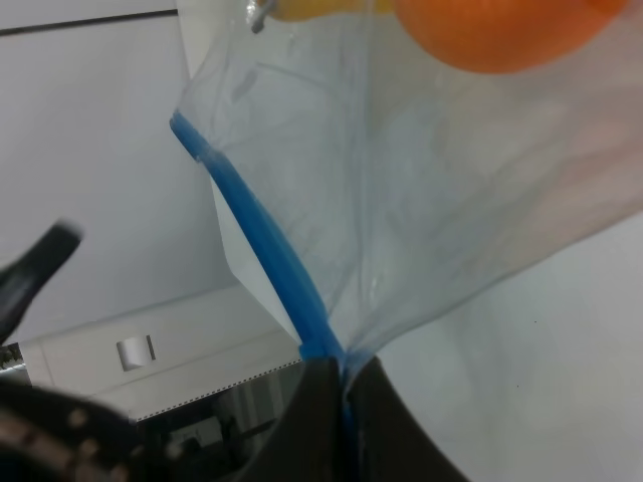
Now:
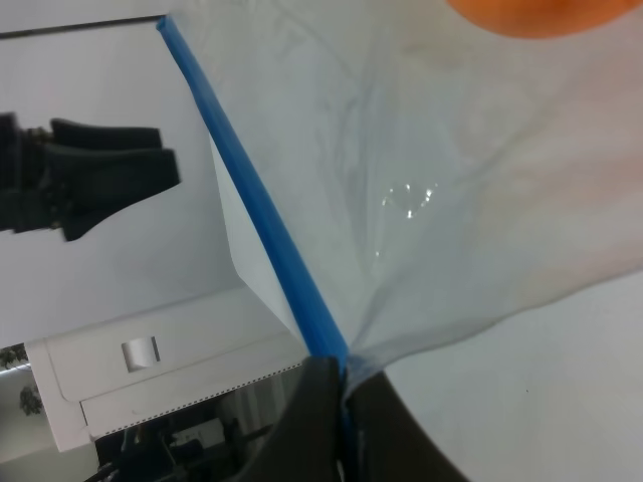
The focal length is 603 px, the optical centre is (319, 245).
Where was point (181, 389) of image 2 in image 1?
[176, 387]
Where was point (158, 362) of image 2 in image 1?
[153, 360]
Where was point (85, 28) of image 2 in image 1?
[76, 27]
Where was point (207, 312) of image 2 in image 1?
[202, 311]
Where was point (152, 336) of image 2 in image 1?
[147, 335]
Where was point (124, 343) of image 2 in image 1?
[118, 342]
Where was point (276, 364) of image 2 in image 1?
[272, 361]
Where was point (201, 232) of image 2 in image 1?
[194, 231]
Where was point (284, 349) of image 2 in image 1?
[278, 347]
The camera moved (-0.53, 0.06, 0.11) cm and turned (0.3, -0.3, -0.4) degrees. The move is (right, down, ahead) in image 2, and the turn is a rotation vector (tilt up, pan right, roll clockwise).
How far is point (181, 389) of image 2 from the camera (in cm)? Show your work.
Match in image 1: (176, 387)
Lens distortion: small
With the camera's turn undone = (176, 387) rotated by (-0.3, 0.3, 0.4) degrees = (178, 389)
Disparity in x = 178 - 181 = -3 px, too small to triangulate
Estimated depth ≈ 132.1 cm
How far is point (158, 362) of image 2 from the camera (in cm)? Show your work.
Match in image 1: (153, 360)
Lens distortion: small
With the camera's turn undone = (153, 360) rotated by (-0.3, 0.3, 0.4) degrees = (155, 362)
Disparity in x = 155 - 158 = -3 px, too small to triangulate
Estimated depth ≈ 127.0 cm
